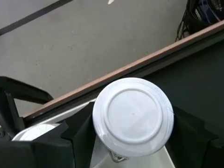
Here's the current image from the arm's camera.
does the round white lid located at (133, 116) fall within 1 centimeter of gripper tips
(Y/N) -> N.
